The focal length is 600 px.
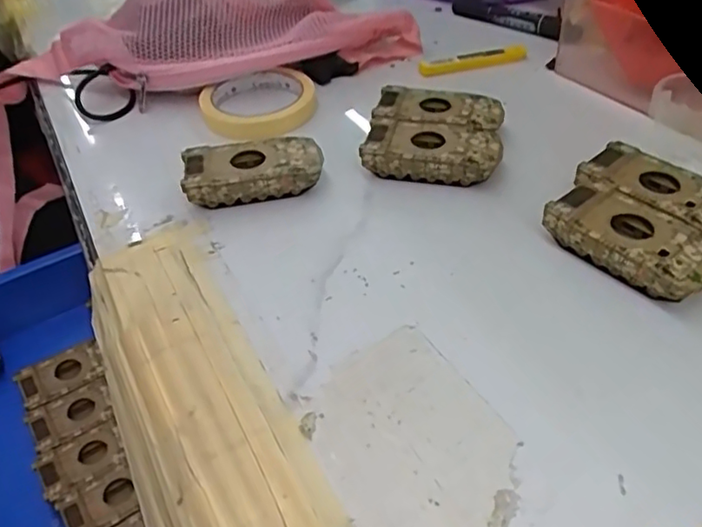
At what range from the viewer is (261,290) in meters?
0.366

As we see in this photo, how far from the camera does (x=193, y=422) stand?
0.292 metres

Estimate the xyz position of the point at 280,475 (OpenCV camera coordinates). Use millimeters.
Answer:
(-32, 96, 270)

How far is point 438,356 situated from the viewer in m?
0.321

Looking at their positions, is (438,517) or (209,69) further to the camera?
(209,69)

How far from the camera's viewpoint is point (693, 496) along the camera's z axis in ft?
0.850

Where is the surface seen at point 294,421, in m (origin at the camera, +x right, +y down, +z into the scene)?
(-0.028, 0.078, 0.295)

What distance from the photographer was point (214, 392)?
0.303 meters

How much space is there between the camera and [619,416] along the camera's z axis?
0.290m

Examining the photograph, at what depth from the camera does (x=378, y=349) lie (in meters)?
0.326

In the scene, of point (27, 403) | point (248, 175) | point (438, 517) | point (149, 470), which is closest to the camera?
point (438, 517)

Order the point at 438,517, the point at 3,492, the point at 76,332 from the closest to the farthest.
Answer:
the point at 438,517 < the point at 3,492 < the point at 76,332

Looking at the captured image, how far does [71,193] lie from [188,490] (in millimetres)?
281

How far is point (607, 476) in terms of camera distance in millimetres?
269

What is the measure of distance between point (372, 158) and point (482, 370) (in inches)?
7.03

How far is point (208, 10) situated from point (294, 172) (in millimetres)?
229

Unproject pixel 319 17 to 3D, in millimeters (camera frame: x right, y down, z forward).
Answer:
(-30, -228, 556)

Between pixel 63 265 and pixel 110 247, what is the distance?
0.293 m

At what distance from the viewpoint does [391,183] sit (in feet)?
1.435

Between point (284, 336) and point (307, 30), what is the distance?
0.324 meters

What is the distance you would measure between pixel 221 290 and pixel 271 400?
8.9 centimetres

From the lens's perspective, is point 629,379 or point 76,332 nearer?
point 629,379

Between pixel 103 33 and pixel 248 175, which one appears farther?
pixel 103 33
